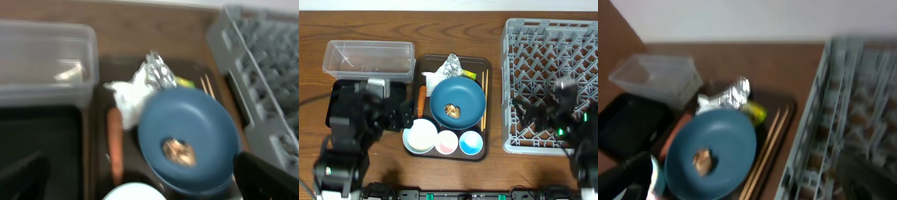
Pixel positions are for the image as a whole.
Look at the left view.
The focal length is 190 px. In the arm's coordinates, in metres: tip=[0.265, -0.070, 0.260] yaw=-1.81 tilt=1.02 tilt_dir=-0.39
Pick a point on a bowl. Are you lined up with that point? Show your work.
Bowl: at (190, 128)
Spot straight below the gripper: (103, 195)
Error right in the picture ≈ 0.169 m
Error up in the picture ≈ 0.131 m
Picture right, in the arm's axes = (cos(yaw), sin(yaw)) = (cos(-1.81), sin(-1.81)) = (-0.237, -0.972)
Picture up, in the arm's axes = (-sin(yaw), cos(yaw)) = (0.972, -0.237)
Move = error right * picture right + error up * picture up = 0.169 * (-0.237, -0.972) + 0.131 * (0.972, -0.237) = (0.087, -0.195) m
Goal = tip + move = (0.265, -0.070) + (0.087, -0.195) = (0.352, -0.265) m
Distance to move = sqrt(0.087^2 + (-0.195)^2) = 0.214 m
Lined up (within 0.02 m)? 0.214 >= 0.02, so no
